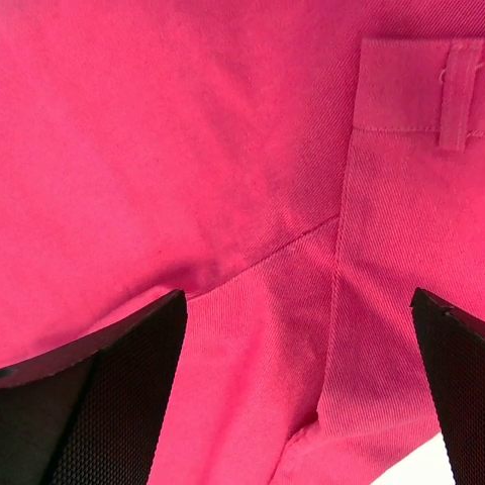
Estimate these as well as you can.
Looking down the gripper's axis, the fingertips are behind the pink cloth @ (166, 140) by 0.127 m.
The lateral shift required before the jaws line up with the pink cloth is 0.082 m to the left.
